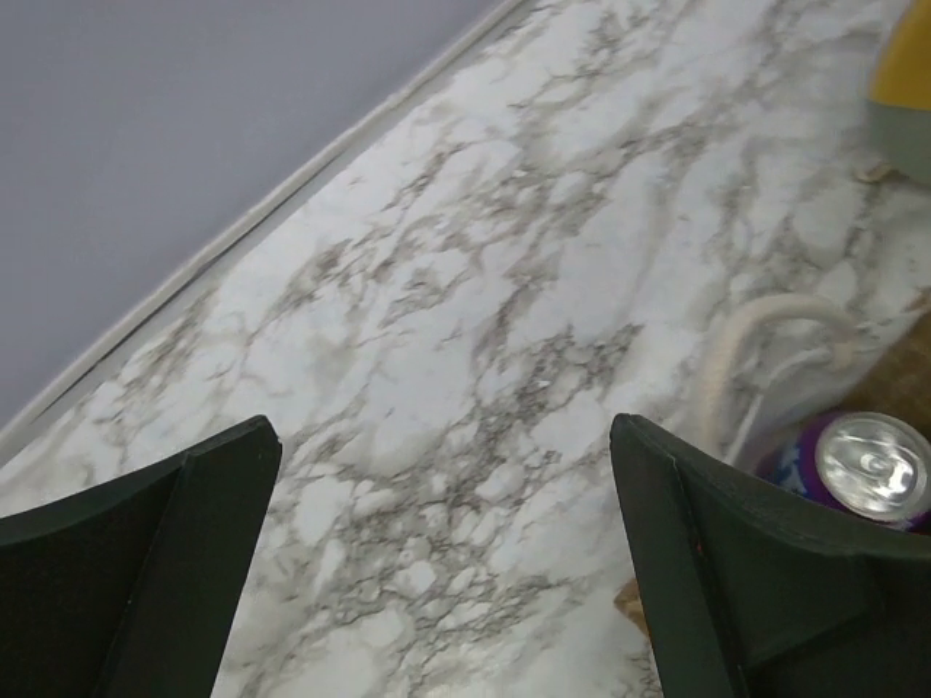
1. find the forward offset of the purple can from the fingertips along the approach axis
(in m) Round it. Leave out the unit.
0.06
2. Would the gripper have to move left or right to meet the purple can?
right
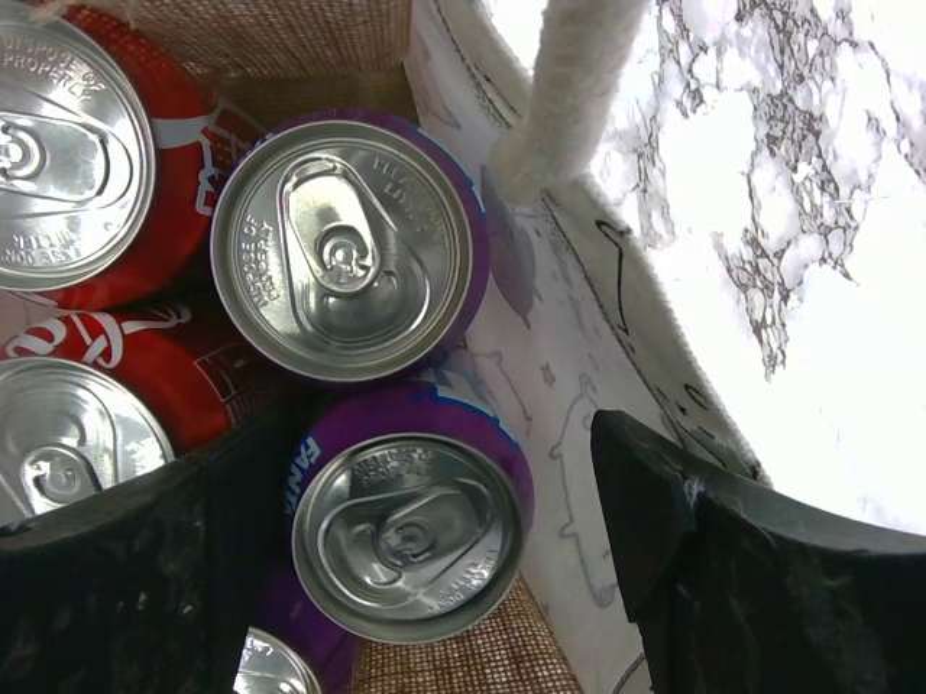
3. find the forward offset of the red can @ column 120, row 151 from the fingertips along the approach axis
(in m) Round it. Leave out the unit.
0.02
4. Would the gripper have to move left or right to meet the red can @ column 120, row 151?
left
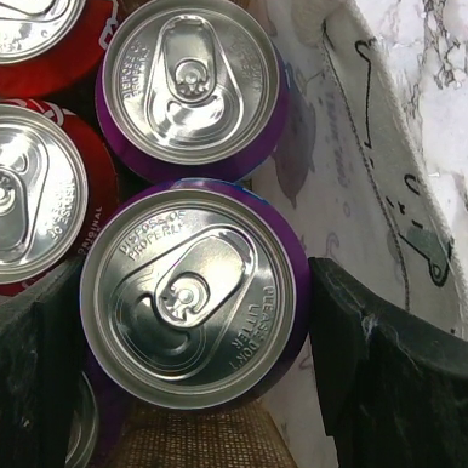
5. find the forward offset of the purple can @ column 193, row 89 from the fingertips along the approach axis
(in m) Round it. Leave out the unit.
0.04
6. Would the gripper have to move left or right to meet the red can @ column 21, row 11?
left
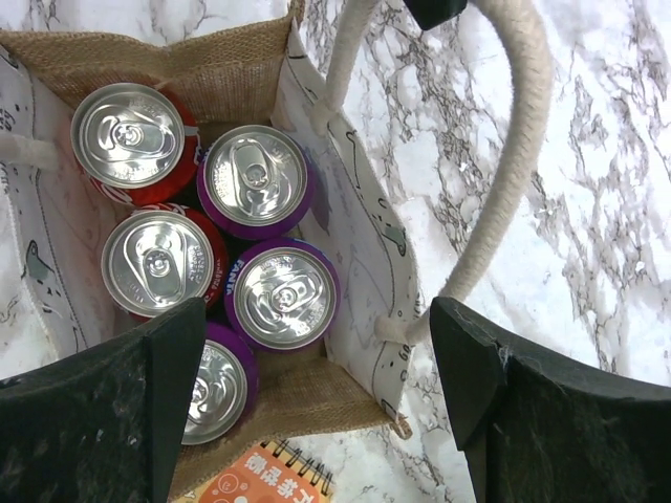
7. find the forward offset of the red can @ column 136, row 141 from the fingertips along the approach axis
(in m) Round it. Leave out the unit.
0.10
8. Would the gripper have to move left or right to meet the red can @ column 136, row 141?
left
